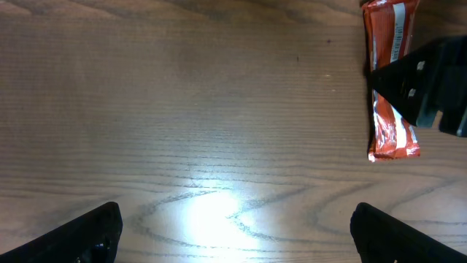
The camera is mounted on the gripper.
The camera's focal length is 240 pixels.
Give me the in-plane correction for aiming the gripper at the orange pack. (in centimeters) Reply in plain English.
Needs 16.2 centimetres to the right and 7.5 centimetres up to point at the orange pack.
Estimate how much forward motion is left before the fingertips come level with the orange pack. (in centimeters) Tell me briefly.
Close to 20.7 centimetres.
